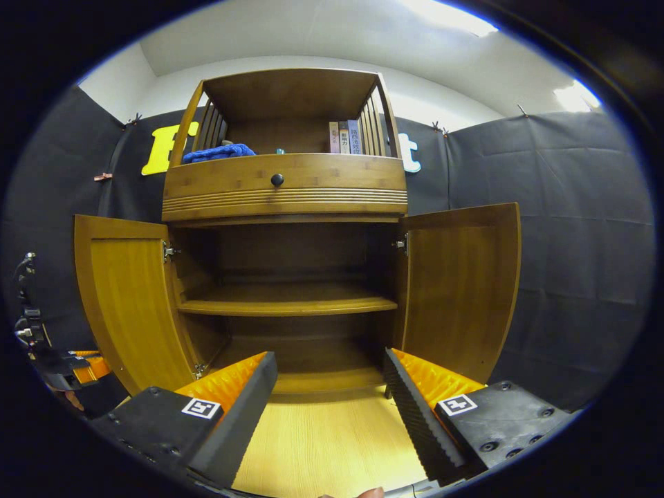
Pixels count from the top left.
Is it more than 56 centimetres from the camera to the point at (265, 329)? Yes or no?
yes
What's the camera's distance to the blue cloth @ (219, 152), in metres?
0.449 metres
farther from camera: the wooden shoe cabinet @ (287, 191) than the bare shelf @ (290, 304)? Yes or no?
no
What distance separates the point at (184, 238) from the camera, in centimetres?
50.3 centimetres
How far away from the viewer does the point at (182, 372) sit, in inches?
14.1 inches
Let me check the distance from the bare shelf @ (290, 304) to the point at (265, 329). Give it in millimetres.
424 millimetres
